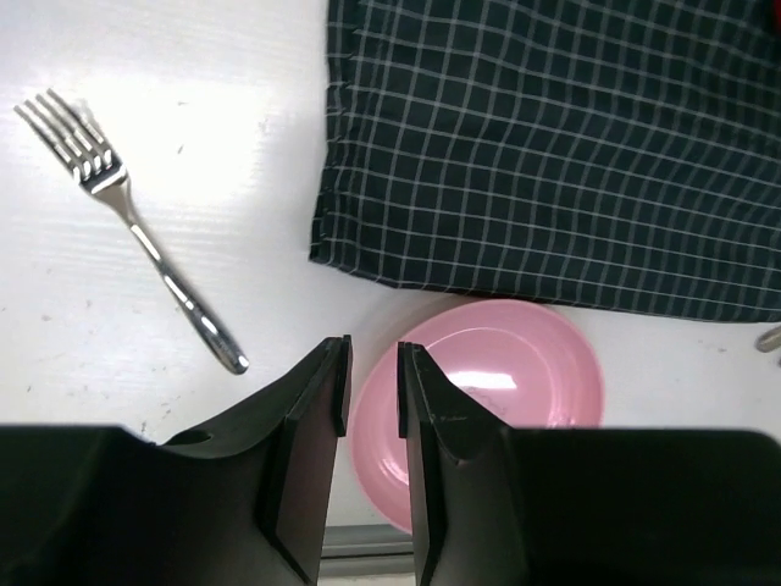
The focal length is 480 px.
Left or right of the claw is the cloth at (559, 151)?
right
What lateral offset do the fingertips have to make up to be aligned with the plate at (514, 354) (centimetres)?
9.8 centimeters to the right
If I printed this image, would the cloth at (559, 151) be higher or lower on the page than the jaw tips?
higher
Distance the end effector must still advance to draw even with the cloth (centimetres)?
approximately 20.2 centimeters
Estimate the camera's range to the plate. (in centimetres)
approximately 36.2 centimeters
